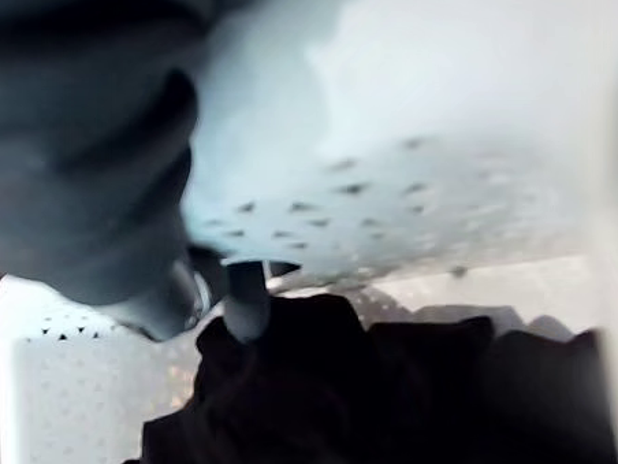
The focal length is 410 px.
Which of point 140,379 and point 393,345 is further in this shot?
point 140,379

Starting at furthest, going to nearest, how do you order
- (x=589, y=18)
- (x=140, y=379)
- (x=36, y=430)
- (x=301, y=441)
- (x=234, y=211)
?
(x=140, y=379) → (x=36, y=430) → (x=301, y=441) → (x=234, y=211) → (x=589, y=18)

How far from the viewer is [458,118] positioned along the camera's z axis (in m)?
0.07

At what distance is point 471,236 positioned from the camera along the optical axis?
0.431ft

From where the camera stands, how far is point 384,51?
6.2cm

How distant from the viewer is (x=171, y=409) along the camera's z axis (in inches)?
10.48

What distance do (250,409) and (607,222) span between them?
158 mm

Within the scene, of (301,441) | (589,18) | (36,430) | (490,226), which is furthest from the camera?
(36,430)

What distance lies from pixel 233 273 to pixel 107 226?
0.07m

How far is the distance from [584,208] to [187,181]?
2.89 inches

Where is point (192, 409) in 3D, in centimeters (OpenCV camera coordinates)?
(-5.6, 8.5, 19.4)

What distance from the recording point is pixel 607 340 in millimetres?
80

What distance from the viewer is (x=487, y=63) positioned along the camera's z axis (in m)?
0.07

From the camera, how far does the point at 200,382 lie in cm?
20.1

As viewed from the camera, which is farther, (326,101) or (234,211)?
(234,211)

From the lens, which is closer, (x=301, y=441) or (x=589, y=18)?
(x=589, y=18)

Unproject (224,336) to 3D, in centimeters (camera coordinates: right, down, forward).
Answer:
(-4.3, 5.3, 20.7)

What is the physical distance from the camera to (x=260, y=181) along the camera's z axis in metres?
0.08

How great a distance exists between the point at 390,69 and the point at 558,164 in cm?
4.0

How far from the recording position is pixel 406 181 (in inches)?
3.51

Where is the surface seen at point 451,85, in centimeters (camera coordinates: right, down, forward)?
(2.2, -2.3, 6.7)

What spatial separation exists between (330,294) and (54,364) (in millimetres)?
166

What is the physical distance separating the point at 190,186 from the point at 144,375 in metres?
0.23
